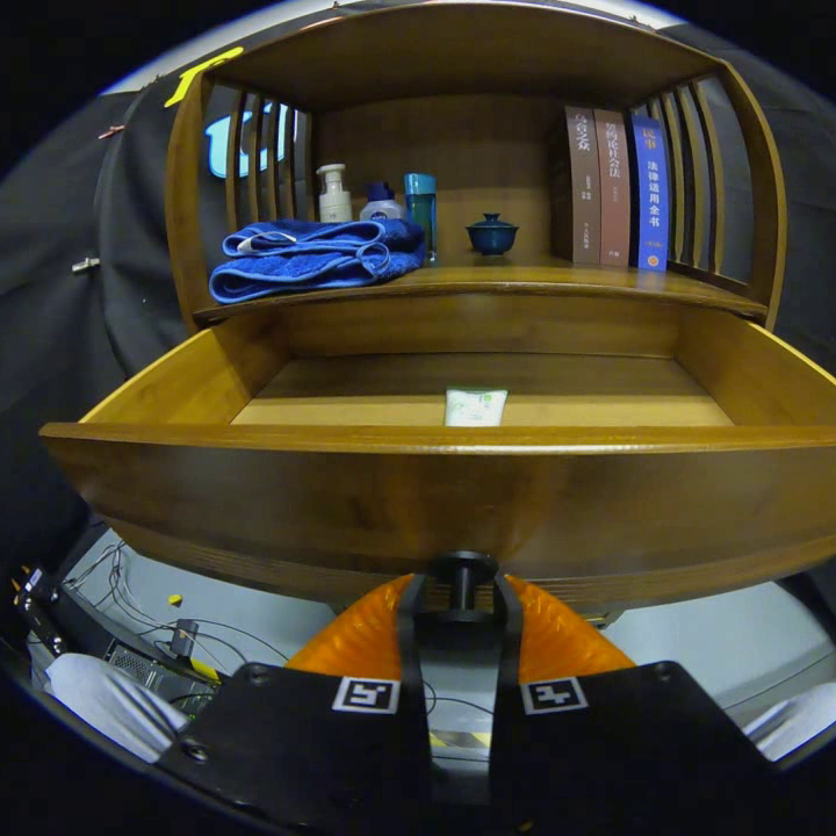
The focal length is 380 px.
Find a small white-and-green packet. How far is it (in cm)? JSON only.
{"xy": [475, 406], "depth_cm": 29.9}
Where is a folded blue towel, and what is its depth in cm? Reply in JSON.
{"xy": [317, 258], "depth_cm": 26.3}
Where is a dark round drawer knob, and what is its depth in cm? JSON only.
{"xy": [462, 571], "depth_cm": 13.7}
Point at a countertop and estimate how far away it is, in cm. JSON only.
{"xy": [526, 279], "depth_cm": 27.2}
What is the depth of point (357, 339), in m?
0.412
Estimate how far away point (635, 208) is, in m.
0.351
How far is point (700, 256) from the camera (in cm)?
35.4
